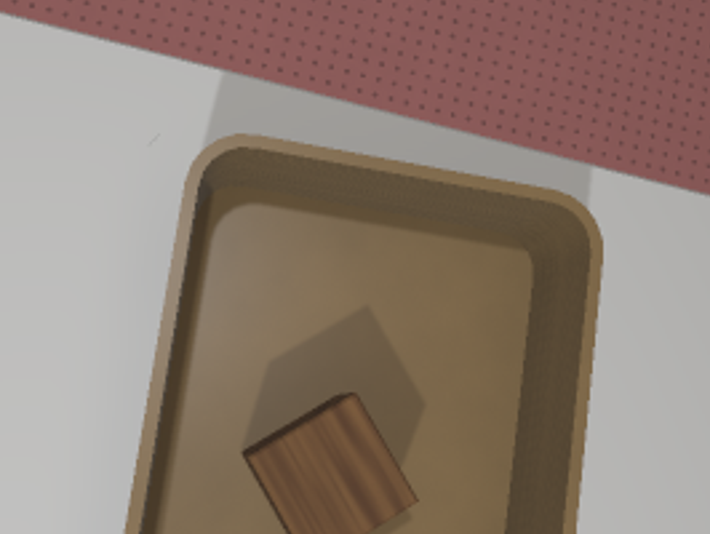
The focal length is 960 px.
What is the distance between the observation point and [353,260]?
48.1cm

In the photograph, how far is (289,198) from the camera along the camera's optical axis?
0.479 m

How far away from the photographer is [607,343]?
0.501 meters

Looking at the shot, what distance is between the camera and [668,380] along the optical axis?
1.655 ft

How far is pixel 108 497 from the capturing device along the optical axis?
1.461 ft

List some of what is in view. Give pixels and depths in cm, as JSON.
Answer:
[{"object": "cube", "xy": [329, 476], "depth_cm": 40.9}, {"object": "bin", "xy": [447, 388], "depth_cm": 47.9}]

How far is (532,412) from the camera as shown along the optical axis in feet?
1.524

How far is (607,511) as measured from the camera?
1.600 feet

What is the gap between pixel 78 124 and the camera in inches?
18.47

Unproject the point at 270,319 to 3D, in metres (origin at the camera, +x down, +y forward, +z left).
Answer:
(0.025, 0.469, 0.041)
